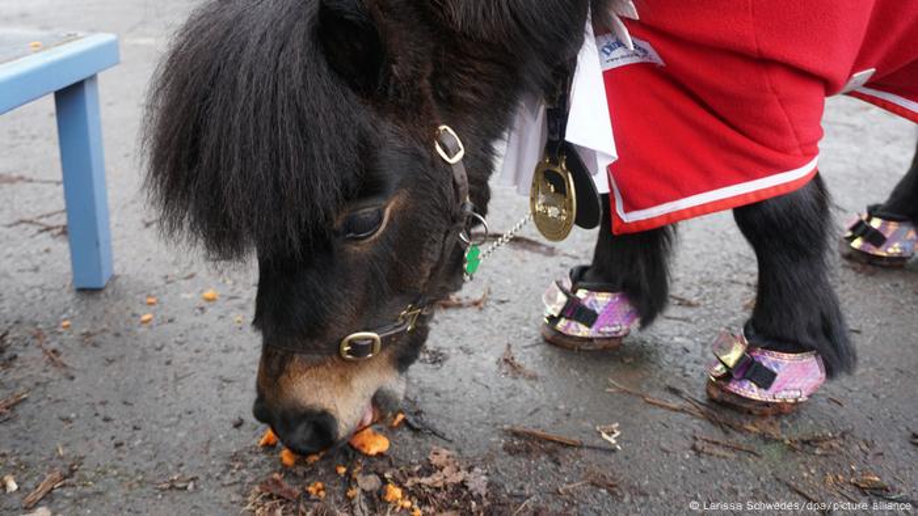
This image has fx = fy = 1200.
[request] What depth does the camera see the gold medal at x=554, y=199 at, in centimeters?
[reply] roughly 94.4 cm
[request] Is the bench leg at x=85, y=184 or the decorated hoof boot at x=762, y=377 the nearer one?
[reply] the decorated hoof boot
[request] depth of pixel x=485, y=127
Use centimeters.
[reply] roughly 84.6 cm
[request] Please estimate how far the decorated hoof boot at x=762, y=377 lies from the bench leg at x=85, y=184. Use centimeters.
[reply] roughly 65.9 cm
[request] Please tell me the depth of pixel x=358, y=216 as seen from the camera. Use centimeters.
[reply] roughly 79.4 cm
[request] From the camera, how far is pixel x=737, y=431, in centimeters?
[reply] roughly 99.5 cm
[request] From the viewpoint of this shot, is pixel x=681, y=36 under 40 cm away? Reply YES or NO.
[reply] NO
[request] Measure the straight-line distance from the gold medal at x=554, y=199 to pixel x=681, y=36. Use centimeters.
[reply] roughly 16.4 cm
